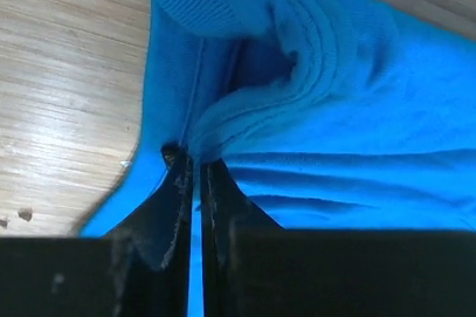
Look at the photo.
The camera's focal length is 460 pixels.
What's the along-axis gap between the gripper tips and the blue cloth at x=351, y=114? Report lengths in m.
Something like 0.010 m.

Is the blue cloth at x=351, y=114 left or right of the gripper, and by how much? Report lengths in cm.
That's 4.8 cm to the right.

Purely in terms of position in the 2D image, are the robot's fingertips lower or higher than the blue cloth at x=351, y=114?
In the 2D image, the robot's fingertips appear lower than the blue cloth at x=351, y=114.

